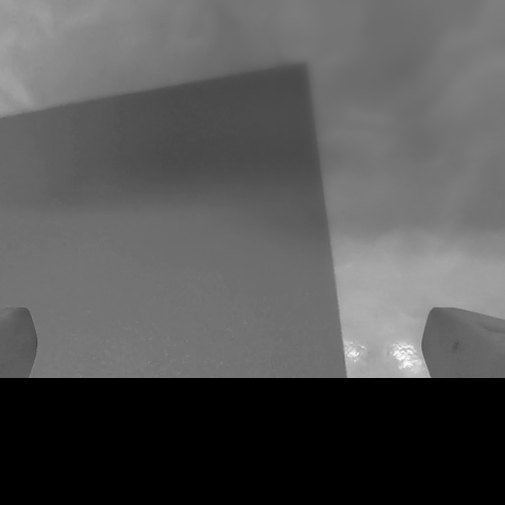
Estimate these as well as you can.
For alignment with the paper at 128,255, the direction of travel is left.
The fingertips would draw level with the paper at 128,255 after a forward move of 4 centimetres.
